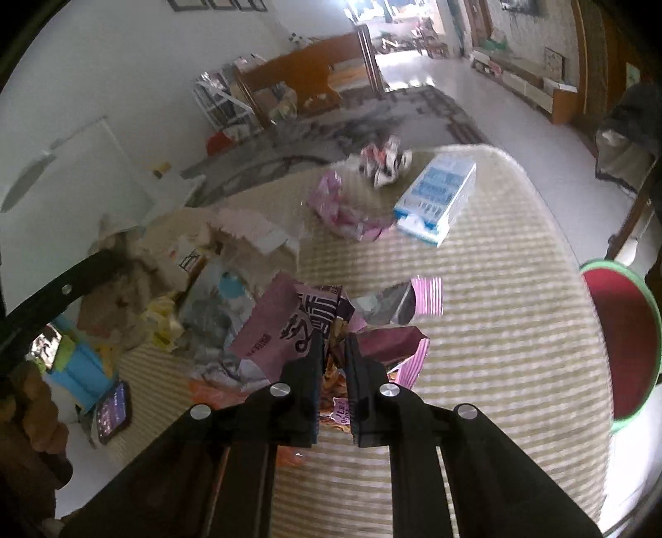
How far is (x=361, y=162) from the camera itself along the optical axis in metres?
0.29

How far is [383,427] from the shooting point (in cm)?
6.5

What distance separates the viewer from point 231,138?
37.65 inches

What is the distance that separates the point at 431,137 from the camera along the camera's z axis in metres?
0.35

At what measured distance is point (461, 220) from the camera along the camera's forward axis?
24.6cm

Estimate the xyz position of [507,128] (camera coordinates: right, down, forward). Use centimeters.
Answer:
(142.4, -120.1, 141.3)

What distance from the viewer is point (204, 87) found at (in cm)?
78.9

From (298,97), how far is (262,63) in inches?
6.36

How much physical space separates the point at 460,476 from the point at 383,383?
4.4 centimetres

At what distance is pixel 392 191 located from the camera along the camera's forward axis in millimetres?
304

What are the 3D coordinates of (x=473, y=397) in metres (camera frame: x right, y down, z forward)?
(0.110, 0.092, 0.158)

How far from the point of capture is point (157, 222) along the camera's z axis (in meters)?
0.49

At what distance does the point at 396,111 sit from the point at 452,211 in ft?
1.16

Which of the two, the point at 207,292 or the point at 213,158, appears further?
the point at 213,158

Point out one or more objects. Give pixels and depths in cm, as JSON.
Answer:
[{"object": "striped desk", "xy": [497, 331], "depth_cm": 17.6}, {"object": "purple snack wrapper", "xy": [290, 327], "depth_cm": 13.4}]

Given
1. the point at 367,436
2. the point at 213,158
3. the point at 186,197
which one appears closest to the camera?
the point at 367,436

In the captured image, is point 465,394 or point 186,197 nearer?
point 465,394

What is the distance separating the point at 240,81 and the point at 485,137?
685 mm
